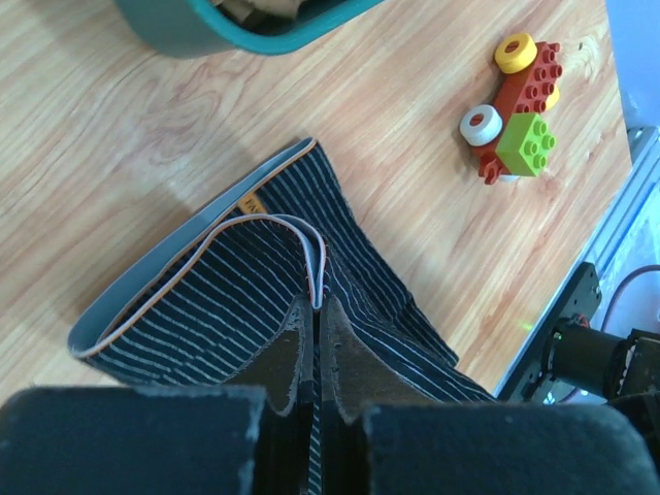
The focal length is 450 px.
**Question:** distance from the brick toy at 516,107 to the spot at 645,306?
**Answer:** It comes to 502mm.

**Question:** Would you say the brick toy at 516,107 sits under 200mm away from the camera? True or false?
**Answer:** false

**Question:** Which is nearer to the camera, would you say: the spot at 525,290 or the spot at 303,89?
**Answer:** It looks like the spot at 303,89 is nearer.

**Question:** What distance is the spot at 66,357 from the camera at?
**Answer:** 193mm from the camera.

**Question:** From where the camera stands, is the spot at 84,28 or the spot at 645,306 closer?
**Answer:** The spot at 84,28 sits closer.

**Question:** Checking: how far is the spot at 44,180 from my camera right now?
**Answer:** 177mm.

**Question:** What's the depth to the spot at 401,439?
**Answer:** I'd say 32mm.

